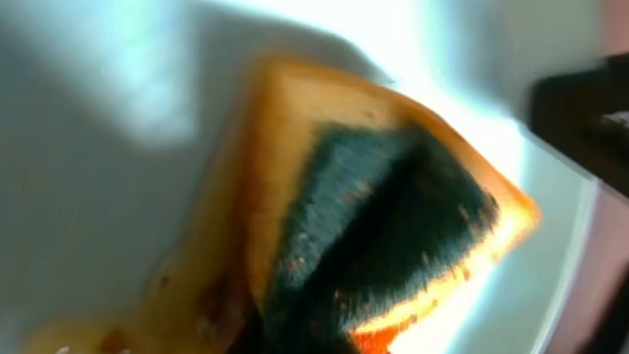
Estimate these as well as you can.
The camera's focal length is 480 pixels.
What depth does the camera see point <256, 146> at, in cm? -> The camera is 8.7 cm from point <256, 146>.
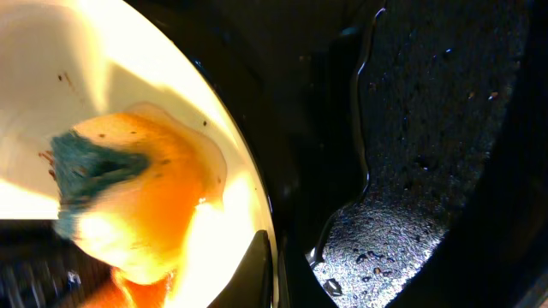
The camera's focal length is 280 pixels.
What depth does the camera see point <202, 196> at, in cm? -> The camera is 10.4 cm from point <202, 196>.
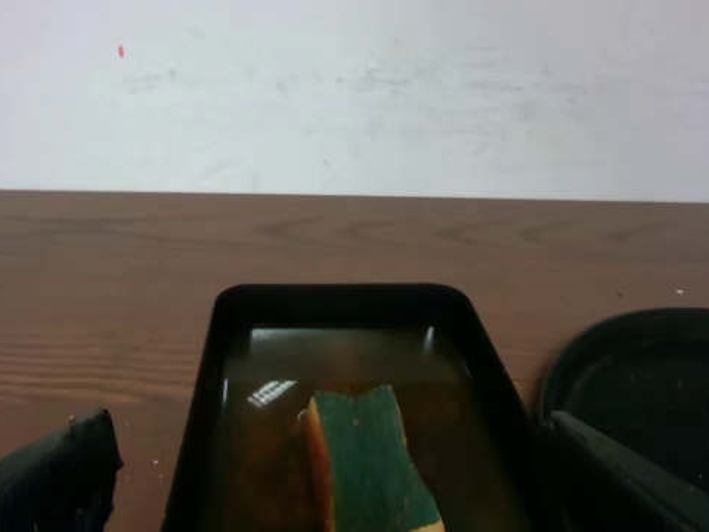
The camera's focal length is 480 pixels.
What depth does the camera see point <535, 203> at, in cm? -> The camera is 61.8 cm from point <535, 203>.
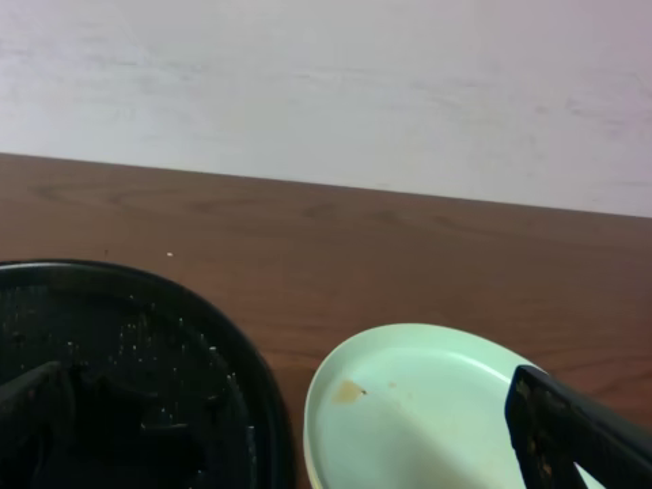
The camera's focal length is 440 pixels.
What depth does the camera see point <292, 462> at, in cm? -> The camera is 26.0 cm from point <292, 462>.
